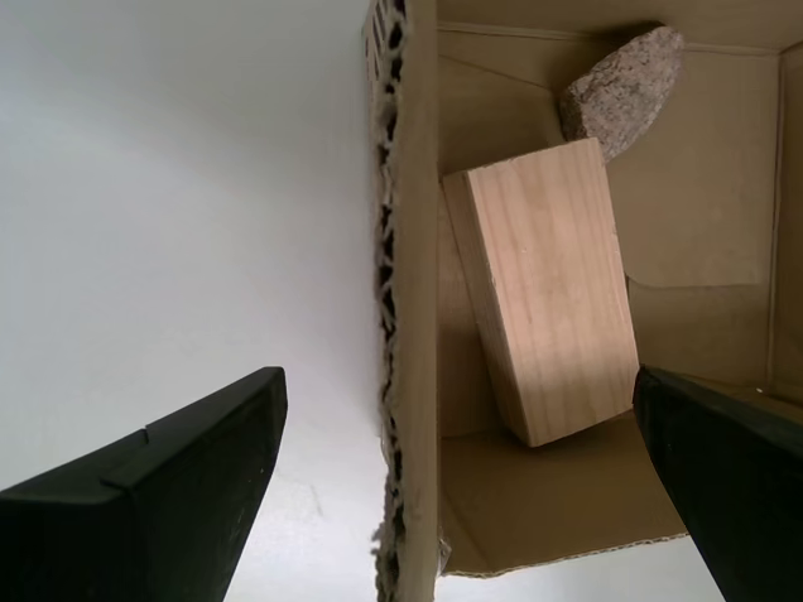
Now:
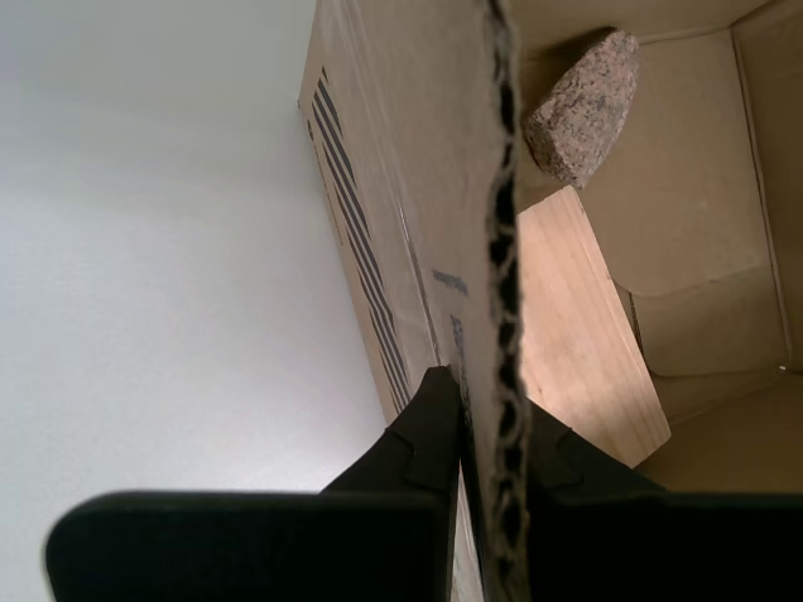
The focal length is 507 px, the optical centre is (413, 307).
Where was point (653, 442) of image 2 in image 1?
[624, 402]
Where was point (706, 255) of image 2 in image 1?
[709, 261]
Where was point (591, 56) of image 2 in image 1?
[635, 43]
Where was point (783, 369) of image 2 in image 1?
[759, 391]
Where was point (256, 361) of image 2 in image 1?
[279, 244]
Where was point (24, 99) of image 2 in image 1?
out of view
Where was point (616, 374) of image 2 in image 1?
[604, 325]
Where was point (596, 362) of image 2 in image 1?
[587, 309]
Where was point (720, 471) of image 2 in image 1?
hidden
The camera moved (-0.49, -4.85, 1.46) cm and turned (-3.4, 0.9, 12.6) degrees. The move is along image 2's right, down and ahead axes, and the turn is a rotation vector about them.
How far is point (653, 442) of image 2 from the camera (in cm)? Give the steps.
In image 1: (624, 402)
Lens distortion: small
Without the rotation = (624, 402) rotated by (3.4, -0.9, -12.6) degrees = (626, 324)
Shift in y = 324 - 442 = -118 px
Pixels from centre = 324 - 307 = 17 px
Depth = (focal length * move down - pixels from centre * move ahead) / shift = (507 * (-4.85) - 17 * 1.46) / (-118) = (-2458.95 - 24.82) / (-118) = -2483.77 / (-118) = 21.0 cm
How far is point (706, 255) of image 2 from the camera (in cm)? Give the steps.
In image 1: (709, 261)
Lens distortion: small
Without the rotation = (709, 261) rotated by (3.4, -0.9, -12.6) degrees = (681, 168)
Shift in y = 168 - 255 = -87 px
Pixels from centre = 168 - 307 = -139 px
Depth = (focal length * move down - pixels from centre * move ahead) / shift = (507 * (-4.85) - (-139) * 1.46) / (-87) = (-2458.95 - (-202.94)) / (-87) = -2256.01 / (-87) = 25.9 cm
